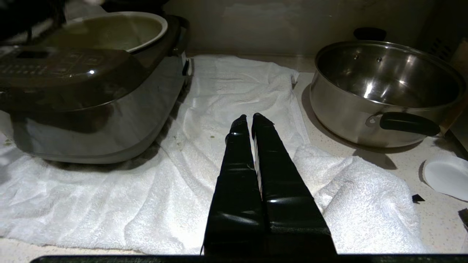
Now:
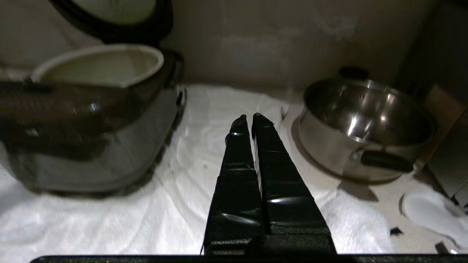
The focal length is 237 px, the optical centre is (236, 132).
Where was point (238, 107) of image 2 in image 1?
[246, 76]
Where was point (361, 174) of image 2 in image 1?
[378, 140]
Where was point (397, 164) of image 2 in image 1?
[421, 125]
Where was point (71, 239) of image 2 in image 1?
[78, 211]
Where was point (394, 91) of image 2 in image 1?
[415, 52]
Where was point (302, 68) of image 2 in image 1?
[313, 33]
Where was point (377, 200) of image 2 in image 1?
[395, 168]
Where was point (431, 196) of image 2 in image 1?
[454, 163]
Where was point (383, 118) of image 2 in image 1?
[402, 81]
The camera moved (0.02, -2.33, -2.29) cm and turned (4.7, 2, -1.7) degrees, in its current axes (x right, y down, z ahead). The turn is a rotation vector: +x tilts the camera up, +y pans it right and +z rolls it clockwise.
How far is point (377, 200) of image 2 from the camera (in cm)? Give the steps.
Same point in image 1: (395, 168)
Lens distortion: small
Corrected for the turn = (395, 168) rotated by (-4.7, -2, 1.7) degrees = (384, 192)
Shift in y = 192 - 200 = -8 px, too small to triangulate
Depth by eye ≈ 48.2 cm
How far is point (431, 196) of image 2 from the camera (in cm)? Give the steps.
Same point in image 1: (454, 163)
Lens distortion: small
Corrected for the turn = (454, 163) rotated by (-4.7, -2, 1.7) degrees = (441, 188)
Shift in x = 441 - 431 = 10 px
Pixels from centre = 441 - 236 = 205 px
Depth = (focal length · move right - pixels from centre · move ahead) / shift = (237 · 0.02 - 205 · (-2.29)) / 10 = (4.74 - (-469.45)) / 10 = 474.19 / 10 = 47.4 cm
